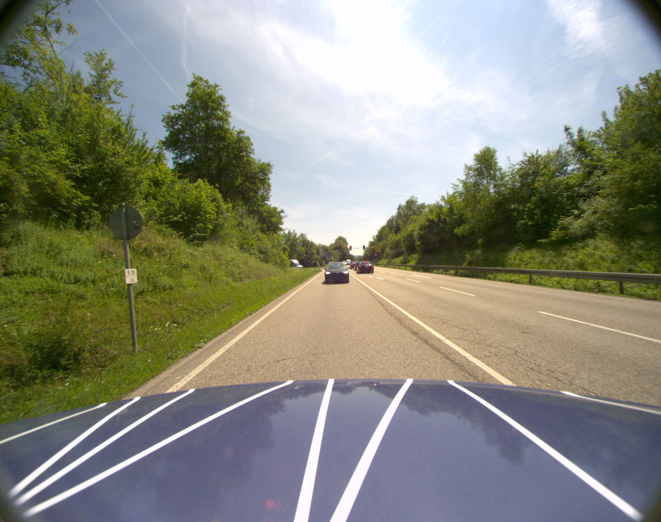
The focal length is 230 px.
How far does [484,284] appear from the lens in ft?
45.3

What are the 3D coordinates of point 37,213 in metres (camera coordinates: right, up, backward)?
(-7.17, 1.20, -5.65)

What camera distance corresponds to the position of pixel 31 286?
14.2 feet

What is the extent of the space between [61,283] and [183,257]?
15.5 feet

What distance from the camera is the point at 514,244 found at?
1932cm

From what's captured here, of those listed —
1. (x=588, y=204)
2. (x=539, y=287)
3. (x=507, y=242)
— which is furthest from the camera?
(x=507, y=242)

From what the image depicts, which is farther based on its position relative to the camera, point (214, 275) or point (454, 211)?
point (454, 211)

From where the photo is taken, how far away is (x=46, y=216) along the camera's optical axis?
236 inches

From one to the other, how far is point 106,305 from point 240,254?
11.4 meters

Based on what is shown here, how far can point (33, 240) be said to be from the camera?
202 inches

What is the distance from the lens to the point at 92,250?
608 cm

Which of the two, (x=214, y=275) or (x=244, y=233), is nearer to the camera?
(x=214, y=275)

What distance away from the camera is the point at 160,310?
5.85 meters

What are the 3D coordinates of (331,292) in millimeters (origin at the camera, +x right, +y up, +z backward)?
(4, -1539, -12433)

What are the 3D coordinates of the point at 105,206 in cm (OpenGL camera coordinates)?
(-767, 194, -787)

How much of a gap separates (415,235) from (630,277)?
28.5 metres

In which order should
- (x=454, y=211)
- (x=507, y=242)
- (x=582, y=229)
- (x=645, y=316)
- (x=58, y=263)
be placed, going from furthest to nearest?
(x=454, y=211), (x=507, y=242), (x=582, y=229), (x=645, y=316), (x=58, y=263)

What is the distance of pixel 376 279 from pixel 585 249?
12.2 meters

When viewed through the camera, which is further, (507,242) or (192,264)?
(507,242)

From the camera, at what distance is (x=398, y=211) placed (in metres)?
79.0

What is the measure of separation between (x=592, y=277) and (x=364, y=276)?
15.3 meters

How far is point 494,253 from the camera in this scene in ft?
64.2

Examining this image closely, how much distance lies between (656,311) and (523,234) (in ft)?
42.2
